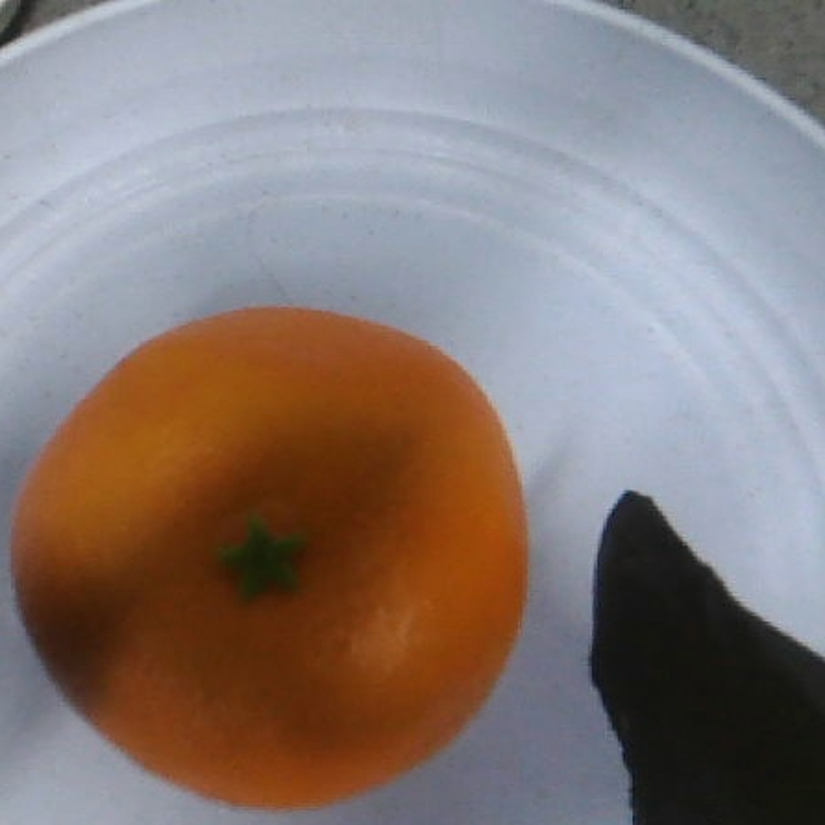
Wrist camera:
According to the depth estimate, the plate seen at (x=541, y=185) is 0.177 meters from the camera.
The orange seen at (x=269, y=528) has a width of 0.070 meters.
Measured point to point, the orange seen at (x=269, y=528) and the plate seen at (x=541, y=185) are 0.102 meters apart.
